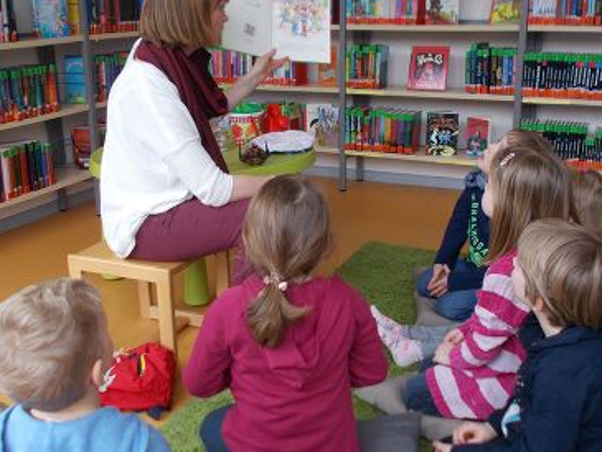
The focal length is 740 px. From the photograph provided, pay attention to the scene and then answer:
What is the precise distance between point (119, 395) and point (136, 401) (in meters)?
0.06

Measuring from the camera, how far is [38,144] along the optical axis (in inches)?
162

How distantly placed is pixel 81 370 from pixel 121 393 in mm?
1269

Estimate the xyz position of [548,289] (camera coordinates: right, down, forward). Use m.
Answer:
(0.51, 0.13, 1.56)

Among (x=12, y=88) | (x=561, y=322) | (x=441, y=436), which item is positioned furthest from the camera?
(x=12, y=88)

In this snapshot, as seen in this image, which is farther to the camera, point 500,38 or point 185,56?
point 500,38

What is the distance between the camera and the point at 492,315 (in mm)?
1976

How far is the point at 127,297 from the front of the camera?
3.29 metres

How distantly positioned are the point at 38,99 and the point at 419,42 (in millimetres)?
2456

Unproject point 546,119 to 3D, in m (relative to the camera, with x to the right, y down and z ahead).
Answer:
(1.51, -0.66, 4.57)

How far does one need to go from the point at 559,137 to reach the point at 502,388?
8.83ft

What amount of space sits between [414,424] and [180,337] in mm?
1166

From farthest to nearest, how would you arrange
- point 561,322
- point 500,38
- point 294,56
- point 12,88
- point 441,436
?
1. point 500,38
2. point 12,88
3. point 294,56
4. point 441,436
5. point 561,322

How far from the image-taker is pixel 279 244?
1.52m

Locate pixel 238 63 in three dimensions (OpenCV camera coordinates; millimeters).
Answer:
(-443, -1147, 5140)

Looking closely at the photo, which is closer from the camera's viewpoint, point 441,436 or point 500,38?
point 441,436

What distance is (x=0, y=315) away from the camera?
1.16 meters

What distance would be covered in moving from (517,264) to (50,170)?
326cm

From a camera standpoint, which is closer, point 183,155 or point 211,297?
point 183,155

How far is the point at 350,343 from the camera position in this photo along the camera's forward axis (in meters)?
1.63

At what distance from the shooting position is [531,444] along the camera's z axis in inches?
62.9

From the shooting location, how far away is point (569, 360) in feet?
5.03

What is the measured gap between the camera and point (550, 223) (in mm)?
1635
